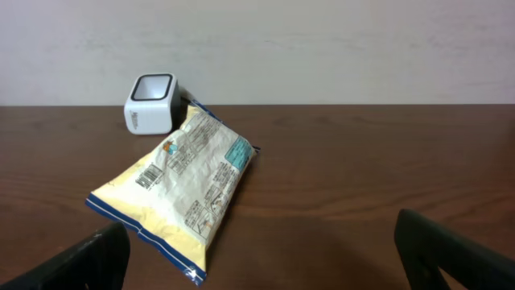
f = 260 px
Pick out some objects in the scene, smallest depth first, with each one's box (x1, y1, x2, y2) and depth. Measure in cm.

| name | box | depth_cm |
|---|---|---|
| white and yellow bag | [86, 100, 258, 285] | 26.2 |
| white plastic cube device | [124, 73, 180, 135] | 47.7 |

